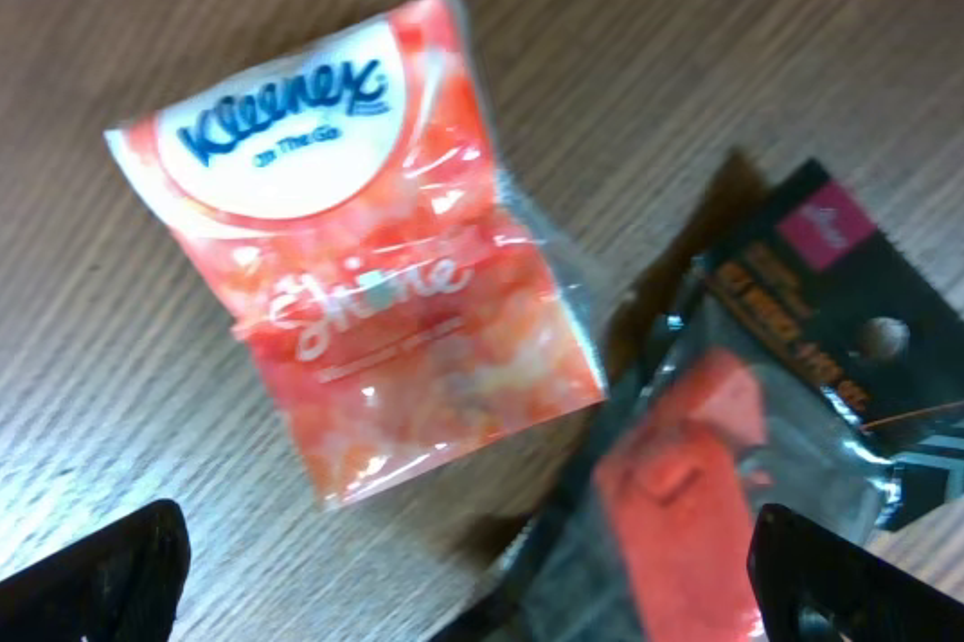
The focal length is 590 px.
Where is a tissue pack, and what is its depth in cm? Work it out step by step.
Location: (364, 247)
Edges: (278, 59), (465, 454)
Size in the image = √((465 - 278)² + (454 - 59)²) = 437 px
Real size ≈ 6.5 cm
Depth = focal length × real size / size in the image = 590 × 6.5 / 437 = 8.8 cm
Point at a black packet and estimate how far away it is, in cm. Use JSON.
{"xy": [835, 337], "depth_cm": 11.9}
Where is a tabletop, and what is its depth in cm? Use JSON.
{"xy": [62, 409], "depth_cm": 12.1}
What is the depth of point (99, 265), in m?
0.116
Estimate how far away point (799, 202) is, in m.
0.115
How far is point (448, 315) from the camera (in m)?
0.091
